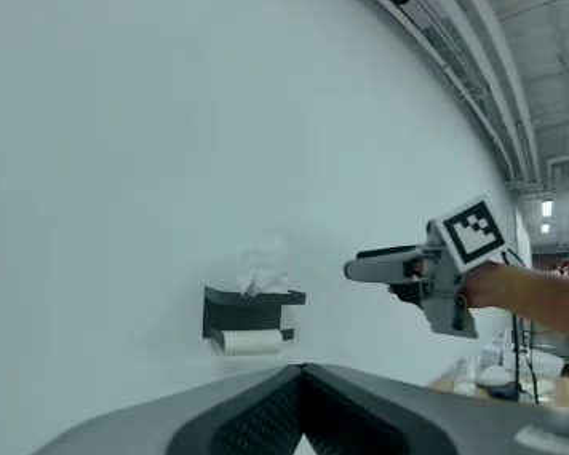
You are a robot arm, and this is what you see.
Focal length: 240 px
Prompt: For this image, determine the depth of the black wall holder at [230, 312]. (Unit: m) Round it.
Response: 0.43 metres

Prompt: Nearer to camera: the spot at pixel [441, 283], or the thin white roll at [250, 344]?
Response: the spot at pixel [441, 283]

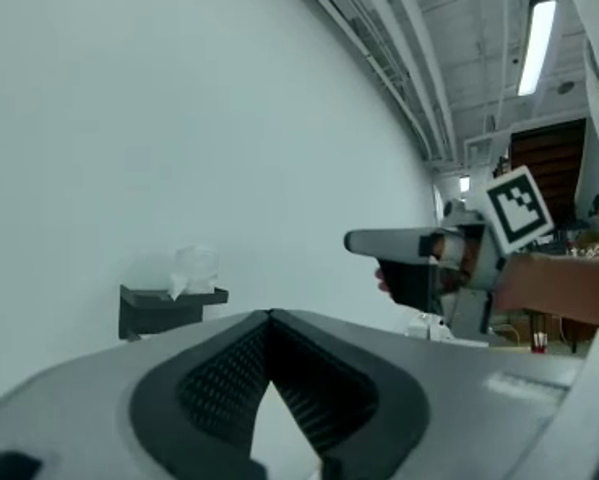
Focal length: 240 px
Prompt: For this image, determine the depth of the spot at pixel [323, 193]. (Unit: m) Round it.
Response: 1.01 metres

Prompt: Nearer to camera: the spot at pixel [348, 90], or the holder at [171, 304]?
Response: the holder at [171, 304]

